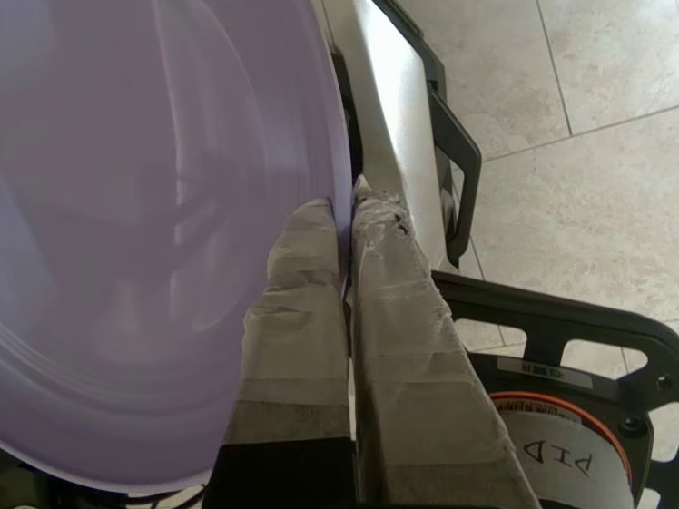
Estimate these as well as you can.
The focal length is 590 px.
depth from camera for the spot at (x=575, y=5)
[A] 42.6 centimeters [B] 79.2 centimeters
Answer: B
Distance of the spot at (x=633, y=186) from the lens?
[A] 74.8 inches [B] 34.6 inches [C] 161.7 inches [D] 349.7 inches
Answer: B
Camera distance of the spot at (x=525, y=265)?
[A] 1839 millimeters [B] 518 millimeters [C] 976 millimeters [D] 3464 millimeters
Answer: C
